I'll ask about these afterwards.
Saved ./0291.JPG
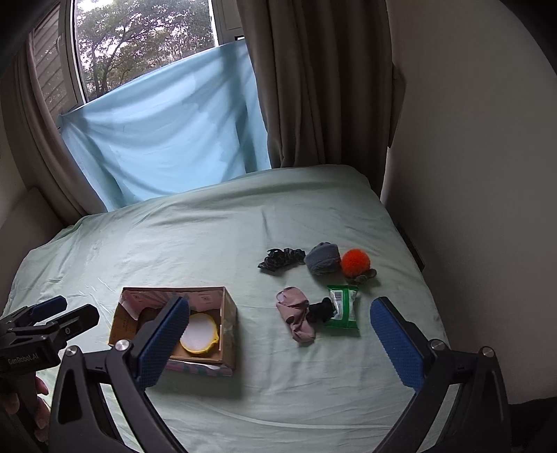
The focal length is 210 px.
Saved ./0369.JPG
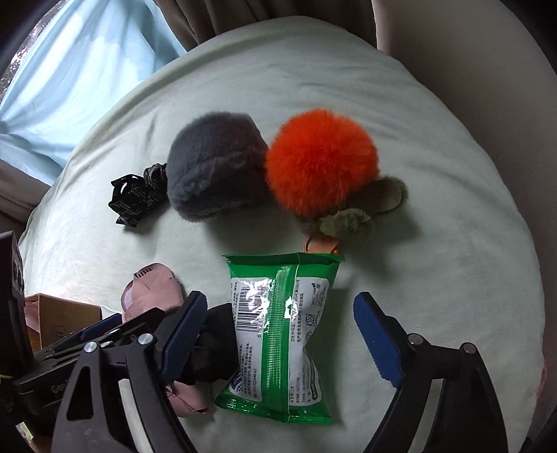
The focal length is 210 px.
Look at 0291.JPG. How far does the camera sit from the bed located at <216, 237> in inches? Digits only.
26.3
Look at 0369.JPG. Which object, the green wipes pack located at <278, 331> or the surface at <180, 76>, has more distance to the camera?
surface at <180, 76>
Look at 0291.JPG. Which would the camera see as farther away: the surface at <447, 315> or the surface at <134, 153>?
surface at <134, 153>
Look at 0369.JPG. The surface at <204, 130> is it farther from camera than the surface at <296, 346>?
yes
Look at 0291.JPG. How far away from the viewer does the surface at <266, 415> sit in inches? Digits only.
12.2
